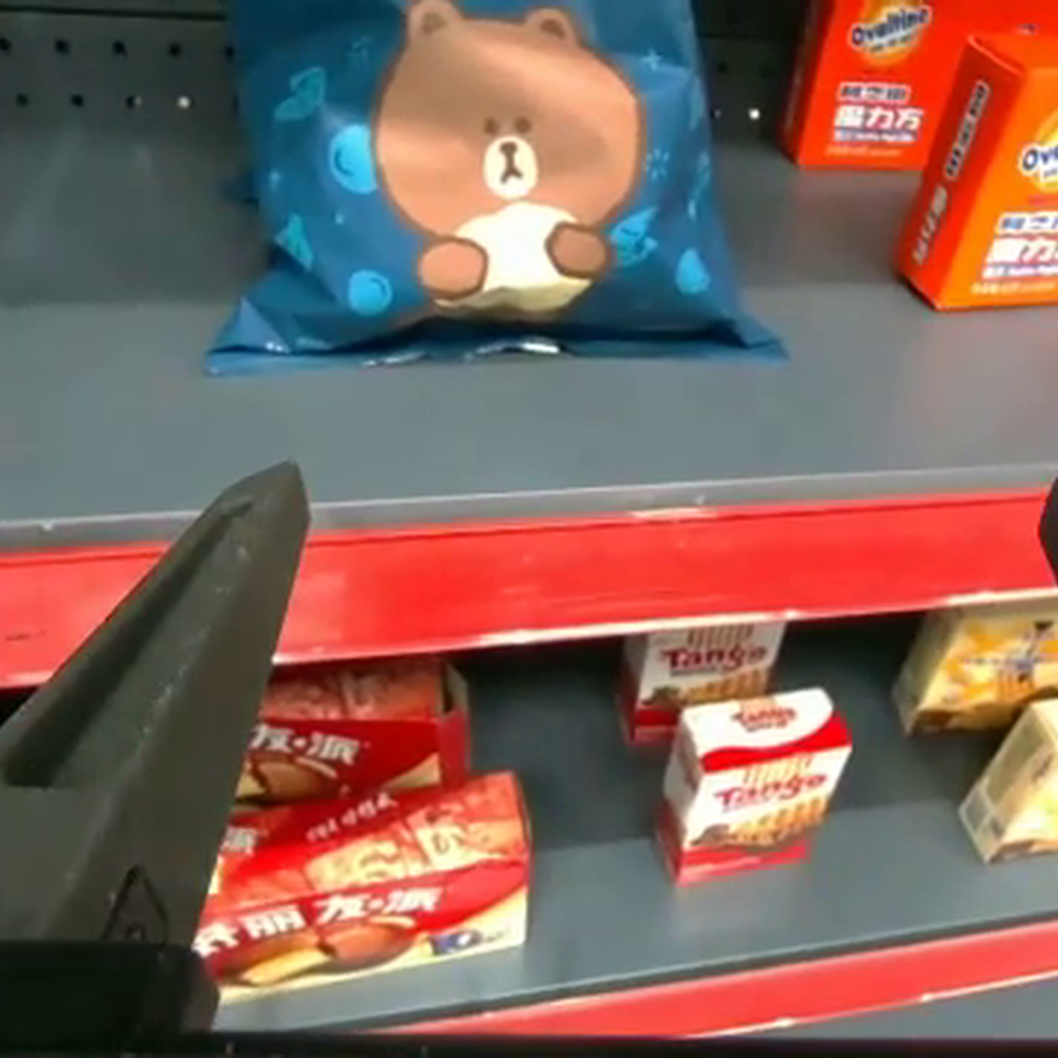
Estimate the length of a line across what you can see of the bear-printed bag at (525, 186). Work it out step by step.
Real size ≈ 16.1 cm
Opposite edges: (254, 186), (712, 186)
Size in pixels = 712 - 254 = 458 px
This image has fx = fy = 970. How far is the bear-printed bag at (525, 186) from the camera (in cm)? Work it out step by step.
Distance = focal length * real size / size in pixels = 970 * 16.1 / 458 = 34.1 cm
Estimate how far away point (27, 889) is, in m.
0.066
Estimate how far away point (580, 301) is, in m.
0.351
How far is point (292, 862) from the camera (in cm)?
53.5
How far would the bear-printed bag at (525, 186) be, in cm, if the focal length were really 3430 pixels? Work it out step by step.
Distance = focal length * real size / size in pixels = 3430 * 16.1 / 458 = 120.6 cm
